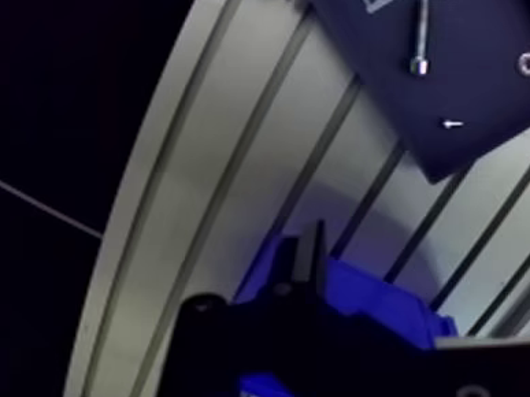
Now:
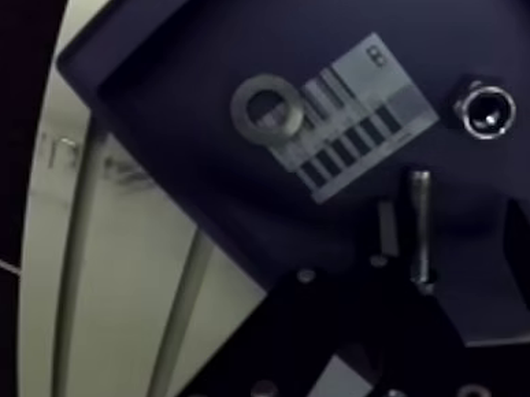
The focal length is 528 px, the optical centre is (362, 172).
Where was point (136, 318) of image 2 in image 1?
[244, 85]
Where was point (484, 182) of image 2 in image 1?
[457, 12]
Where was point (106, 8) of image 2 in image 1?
out of view
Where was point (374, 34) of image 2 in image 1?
out of view
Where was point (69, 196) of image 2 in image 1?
[223, 1]
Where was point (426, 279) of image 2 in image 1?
[424, 58]
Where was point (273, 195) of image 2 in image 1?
[346, 5]
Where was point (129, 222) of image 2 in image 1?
[258, 19]
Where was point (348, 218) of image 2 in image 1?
[384, 23]
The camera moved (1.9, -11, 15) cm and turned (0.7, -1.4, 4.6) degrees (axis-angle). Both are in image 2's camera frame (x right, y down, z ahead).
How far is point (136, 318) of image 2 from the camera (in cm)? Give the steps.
Match in image 1: (244, 85)
Lens distortion: too large to triangulate
Estimated depth ≈ 20.1 cm
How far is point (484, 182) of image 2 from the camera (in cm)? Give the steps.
Match in image 1: (457, 12)
Lens distortion: too large to triangulate
Estimated depth ≈ 18.2 cm
